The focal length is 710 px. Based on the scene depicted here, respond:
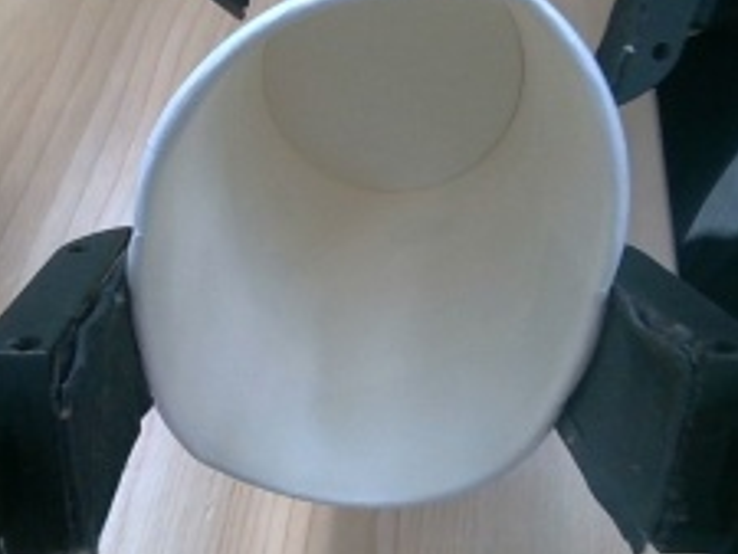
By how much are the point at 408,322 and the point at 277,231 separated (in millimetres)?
27

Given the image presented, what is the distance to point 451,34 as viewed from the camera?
11.1cm

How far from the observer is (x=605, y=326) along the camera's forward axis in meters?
0.092

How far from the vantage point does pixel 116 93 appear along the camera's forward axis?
0.856 feet

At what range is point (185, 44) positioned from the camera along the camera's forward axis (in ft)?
0.916

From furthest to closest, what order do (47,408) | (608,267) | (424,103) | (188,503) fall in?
(188,503), (424,103), (608,267), (47,408)

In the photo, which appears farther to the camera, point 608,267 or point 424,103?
point 424,103

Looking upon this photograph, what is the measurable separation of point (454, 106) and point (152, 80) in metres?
0.182

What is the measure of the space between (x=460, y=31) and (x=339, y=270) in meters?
0.043

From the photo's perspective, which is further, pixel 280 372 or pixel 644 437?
pixel 280 372

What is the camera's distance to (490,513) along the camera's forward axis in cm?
19.7

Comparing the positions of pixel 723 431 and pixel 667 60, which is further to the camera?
pixel 667 60

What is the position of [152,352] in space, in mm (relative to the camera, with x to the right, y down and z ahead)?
(-29, 10, 93)

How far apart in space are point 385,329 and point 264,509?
0.312 ft

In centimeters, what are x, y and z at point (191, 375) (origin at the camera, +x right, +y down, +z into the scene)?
(-2.5, 1.4, 9.7)

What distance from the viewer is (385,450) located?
102 millimetres

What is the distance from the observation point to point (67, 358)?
7.3cm

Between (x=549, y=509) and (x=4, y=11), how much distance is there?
0.274 metres

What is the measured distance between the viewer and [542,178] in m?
0.104

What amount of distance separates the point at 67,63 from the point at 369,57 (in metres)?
0.195

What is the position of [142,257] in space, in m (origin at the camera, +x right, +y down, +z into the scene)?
(-0.029, -0.002, 0.089)

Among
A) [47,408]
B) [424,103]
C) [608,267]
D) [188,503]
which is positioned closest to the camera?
[47,408]

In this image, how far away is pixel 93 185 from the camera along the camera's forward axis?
0.778 ft
